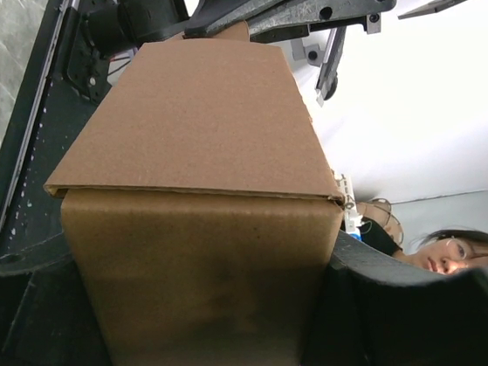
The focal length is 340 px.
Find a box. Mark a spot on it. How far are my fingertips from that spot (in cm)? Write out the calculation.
Where the fingertips would meet: pixel (214, 199), depth ≈ 14.9 cm
Box: pixel (201, 208), depth ≈ 6.6 cm
Forward = object depth - fingertip depth = 6.6 - 14.9 = -8.3 cm
Right of the fingertips ≈ 0.1 cm
Down from the fingertips ≈ -0.8 cm
Distance = sqrt(forward^2 + right^2 + down^2) = sqrt((-8.3)^2 + 0.1^2 + (-0.8)^2) = 8.3 cm
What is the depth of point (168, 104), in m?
0.096
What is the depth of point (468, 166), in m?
1.843
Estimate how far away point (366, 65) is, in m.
1.144
